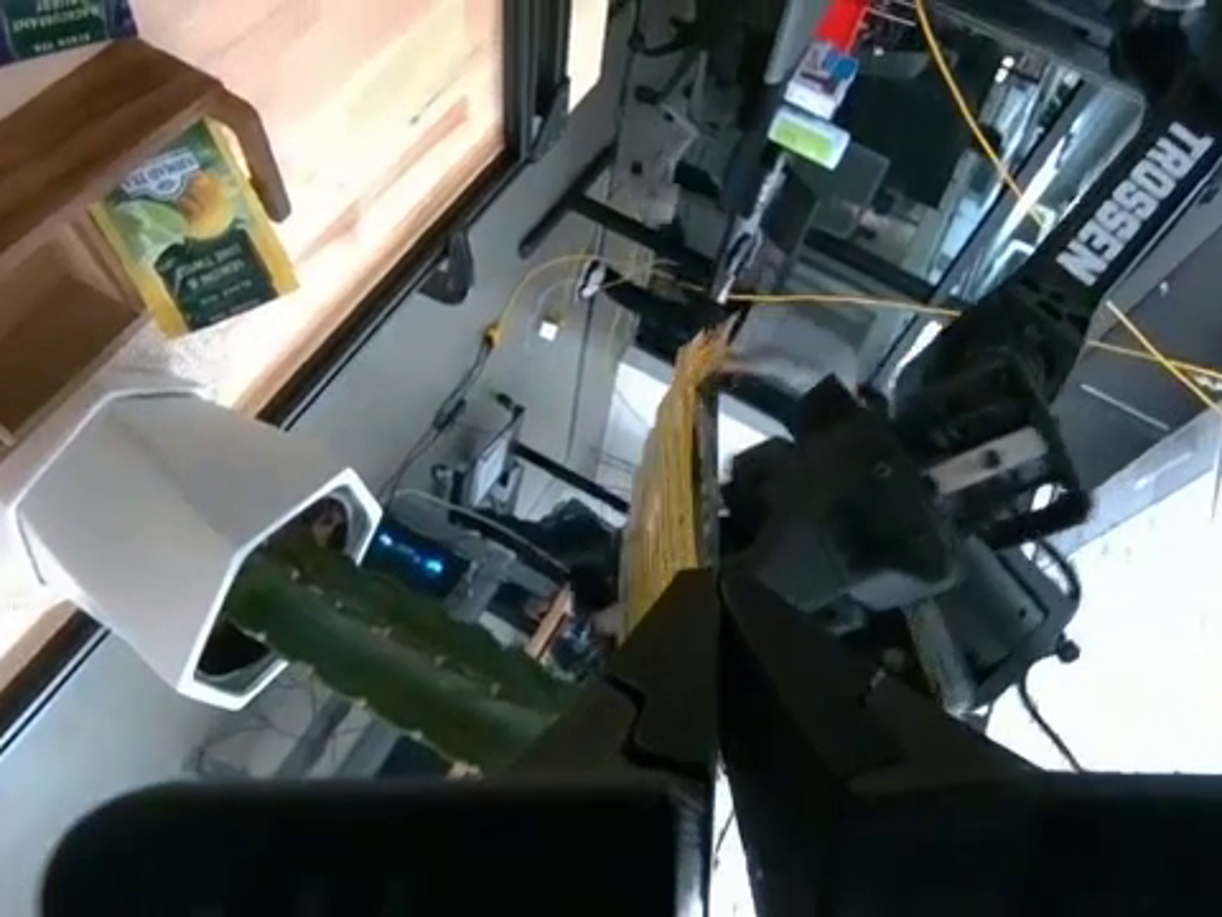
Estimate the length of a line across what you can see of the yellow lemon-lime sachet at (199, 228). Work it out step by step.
True size ~ 6.5 cm
Endpoints: (125, 266), (257, 200)
Apparent size = sqrt((257 - 125)**2 + (266 - 200)**2) = 148 px
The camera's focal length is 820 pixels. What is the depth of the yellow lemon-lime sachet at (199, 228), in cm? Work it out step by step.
Distance = focal length * true size / apparent size = 820 * 6.5 / 148 = 36.0 cm
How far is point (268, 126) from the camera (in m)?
0.454
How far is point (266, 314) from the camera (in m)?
0.539
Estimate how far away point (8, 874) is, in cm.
222.1
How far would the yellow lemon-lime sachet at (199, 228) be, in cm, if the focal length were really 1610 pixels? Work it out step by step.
Distance = focal length * true size / apparent size = 1610 * 6.5 / 148 = 70.7 cm
